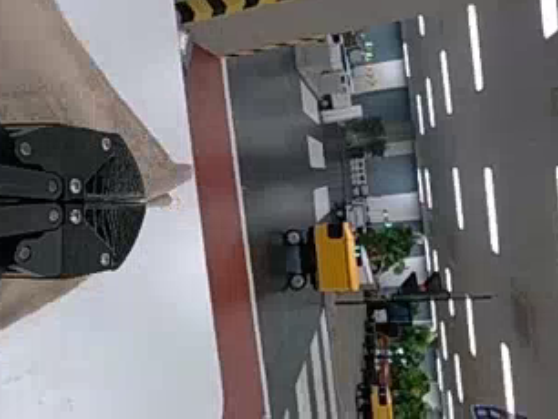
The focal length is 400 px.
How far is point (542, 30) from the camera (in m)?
3.686
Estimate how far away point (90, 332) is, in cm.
32.3
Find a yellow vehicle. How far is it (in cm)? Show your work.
Pixel: (321, 254)
Edges: (319, 224), (324, 290)
Apparent size = √((324 - 319)² + (290 - 224)²) = 66 px
Actual size ≈ 69.4 cm
Distance = focal length × actual size / apparent size = 400 × 69.4 / 66 = 420.6 cm
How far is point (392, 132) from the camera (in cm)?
1372.1
